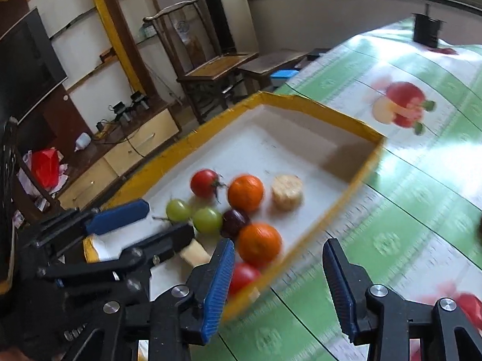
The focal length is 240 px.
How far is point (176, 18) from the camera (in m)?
1.23
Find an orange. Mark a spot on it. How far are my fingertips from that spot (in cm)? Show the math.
Where the fingertips would meet: pixel (276, 250), depth ~ 12.9 cm
Orange: pixel (258, 244), depth ~ 17.5 cm
Ahead = object depth - fingertip depth = 17.5 - 12.9 = 4.6 cm
Right of the fingertips ~ -1.3 cm
Down from the fingertips ~ 0.8 cm
Distance = sqrt(ahead**2 + right**2 + down**2) = sqrt(4.6**2 + (-1.3)**2 + 0.8**2) = 4.8 cm
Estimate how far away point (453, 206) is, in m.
0.19
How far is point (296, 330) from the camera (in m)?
0.15
